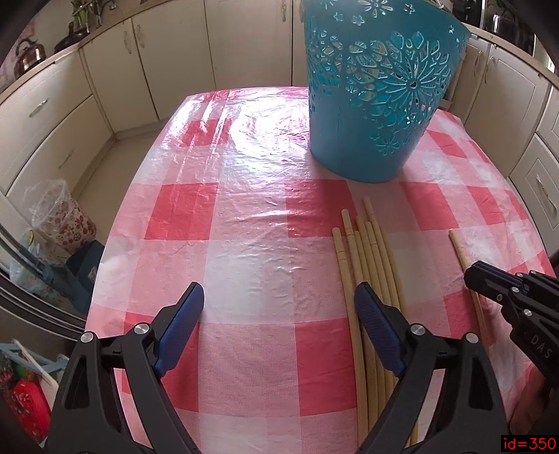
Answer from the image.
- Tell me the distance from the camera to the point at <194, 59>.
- 0.712 metres
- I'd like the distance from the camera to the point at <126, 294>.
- 0.115 metres
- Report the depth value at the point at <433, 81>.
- 0.085 metres
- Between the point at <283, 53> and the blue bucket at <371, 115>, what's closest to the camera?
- The blue bucket at <371, 115>
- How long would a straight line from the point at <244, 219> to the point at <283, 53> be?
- 0.957 metres
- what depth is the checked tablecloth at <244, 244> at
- 0.142 metres
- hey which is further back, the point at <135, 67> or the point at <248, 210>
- The point at <135, 67>
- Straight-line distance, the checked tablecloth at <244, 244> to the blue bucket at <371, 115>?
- 0.123 metres
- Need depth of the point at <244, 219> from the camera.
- 0.153 metres
